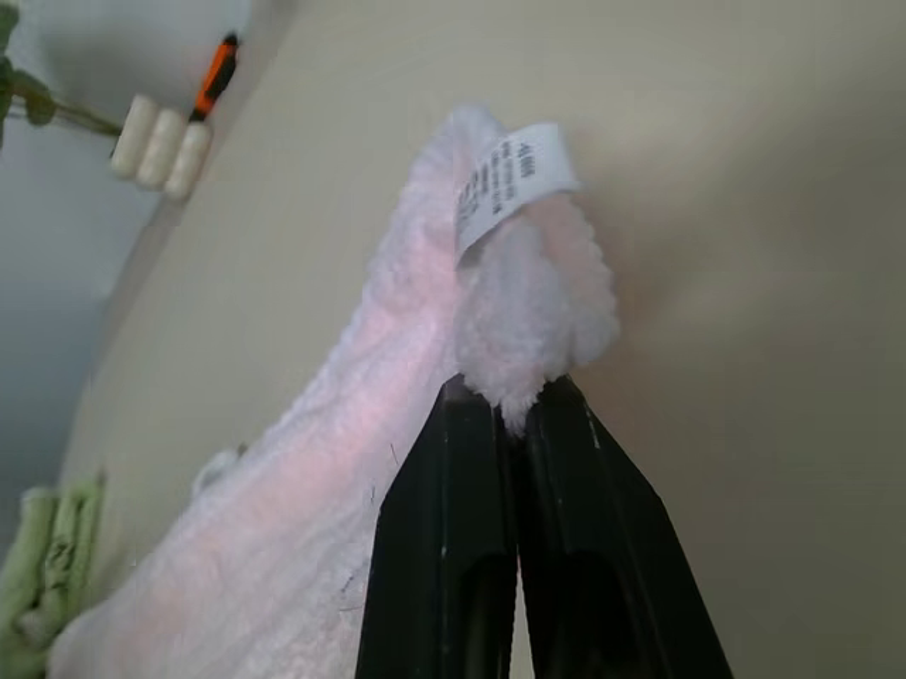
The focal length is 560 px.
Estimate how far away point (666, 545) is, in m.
0.061
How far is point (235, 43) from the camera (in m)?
0.646
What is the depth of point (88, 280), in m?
0.867
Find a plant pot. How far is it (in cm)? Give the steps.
Pixel: (160, 146)
Endpoints: (145, 187), (178, 111)
Size in pixels = sqrt((178 - 145)^2 + (187 - 111)^2) = 83 px
Actual size ≈ 9.3 cm
Depth = focal length * actual size / size in pixels = 560 * 9.3 / 83 = 62.7 cm
